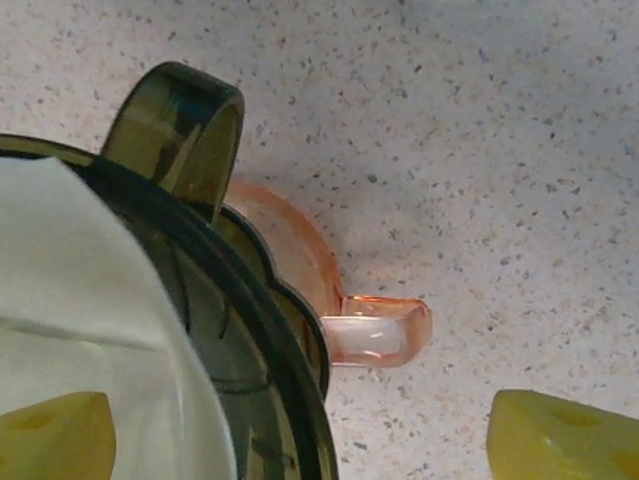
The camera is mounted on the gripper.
The camera is separated from the point at (x=78, y=396) by 3.4 in.
In camera coordinates, the point at (x=69, y=12) has a depth of 9.4 in.
The z-distance from the camera to the point at (x=349, y=398) is 9.6 in.
The point at (x=53, y=383) has a depth from the camera of 3.9 in.
The camera is separated from the point at (x=142, y=58) by 9.4 in.
The point at (x=53, y=383) and the point at (x=349, y=398) are 6.3 in apart.
